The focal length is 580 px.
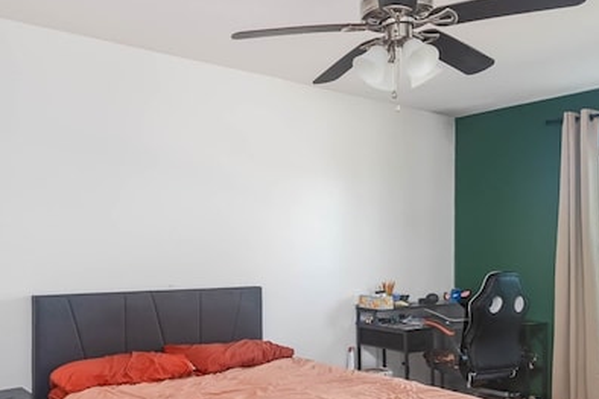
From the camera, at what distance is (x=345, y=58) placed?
8.78ft

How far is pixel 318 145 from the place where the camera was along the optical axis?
4544 mm

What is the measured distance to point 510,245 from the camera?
16.5 ft

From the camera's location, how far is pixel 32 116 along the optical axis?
10.6ft

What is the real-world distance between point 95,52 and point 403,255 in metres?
2.98

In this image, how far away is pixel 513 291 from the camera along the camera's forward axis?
4.01 metres

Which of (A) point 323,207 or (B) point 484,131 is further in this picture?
(B) point 484,131

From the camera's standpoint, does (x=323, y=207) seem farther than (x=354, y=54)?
Yes

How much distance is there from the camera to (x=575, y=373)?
4373mm

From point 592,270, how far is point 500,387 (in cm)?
124

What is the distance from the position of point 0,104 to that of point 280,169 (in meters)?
1.89

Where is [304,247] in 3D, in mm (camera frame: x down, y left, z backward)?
(368, -39, -4384)

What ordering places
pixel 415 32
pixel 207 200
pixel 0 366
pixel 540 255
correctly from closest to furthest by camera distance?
pixel 415 32 → pixel 0 366 → pixel 207 200 → pixel 540 255

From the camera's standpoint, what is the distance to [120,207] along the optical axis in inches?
138

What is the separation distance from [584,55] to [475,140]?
169 cm

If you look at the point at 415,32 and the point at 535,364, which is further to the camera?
the point at 535,364

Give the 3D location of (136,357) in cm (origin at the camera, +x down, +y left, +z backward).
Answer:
(86, 89, -308)

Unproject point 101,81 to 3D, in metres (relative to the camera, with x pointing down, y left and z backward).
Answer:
(-0.69, 1.18, -3.48)

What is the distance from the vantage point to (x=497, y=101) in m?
4.97

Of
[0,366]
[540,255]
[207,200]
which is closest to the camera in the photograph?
[0,366]

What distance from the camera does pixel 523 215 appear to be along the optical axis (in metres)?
4.97

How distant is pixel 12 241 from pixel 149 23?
4.59ft

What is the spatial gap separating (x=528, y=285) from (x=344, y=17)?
2.93m
